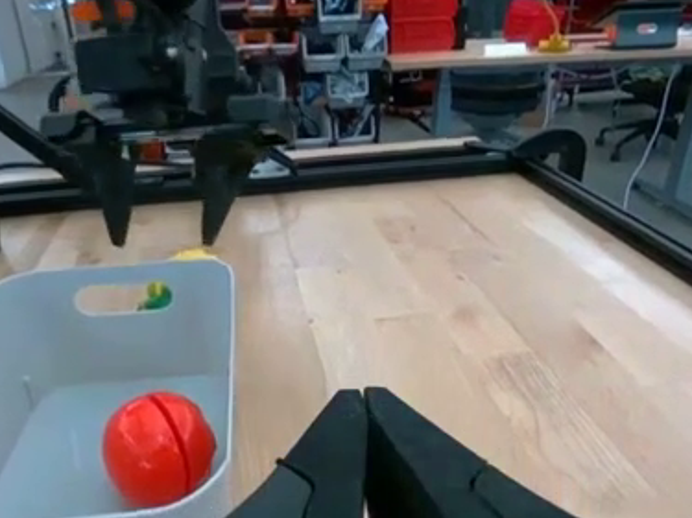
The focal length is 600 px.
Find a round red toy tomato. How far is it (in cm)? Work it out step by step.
Position in the image: (157, 437)
Endpoints: (109, 473), (208, 424)
Size in pixels = √((208 - 109)² + (473 - 424)²) = 110 px
Physical size ≈ 4.9 cm
Distance = focal length · physical size / size in pixels = 600 · 4.9 / 110 = 26.7 cm
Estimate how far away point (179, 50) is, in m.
0.38
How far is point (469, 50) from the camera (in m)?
2.60
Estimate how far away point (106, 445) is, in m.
0.28
